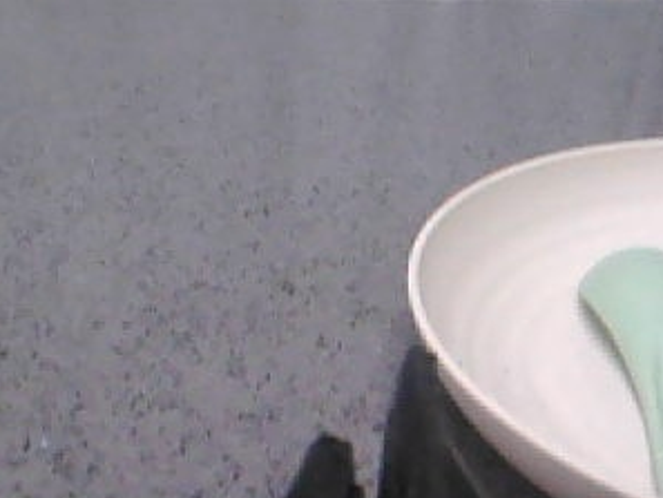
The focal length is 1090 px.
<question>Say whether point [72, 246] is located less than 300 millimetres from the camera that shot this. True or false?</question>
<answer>False</answer>
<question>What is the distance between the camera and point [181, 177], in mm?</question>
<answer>Maybe 436 millimetres.</answer>
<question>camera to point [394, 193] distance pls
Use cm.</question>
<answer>42.0 centimetres.</answer>
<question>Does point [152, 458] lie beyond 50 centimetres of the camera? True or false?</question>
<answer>False</answer>
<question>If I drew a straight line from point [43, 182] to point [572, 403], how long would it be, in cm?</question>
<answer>Somewhere around 24.0 centimetres.</answer>
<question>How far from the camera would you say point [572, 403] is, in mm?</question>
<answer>Approximately 278 millimetres.</answer>
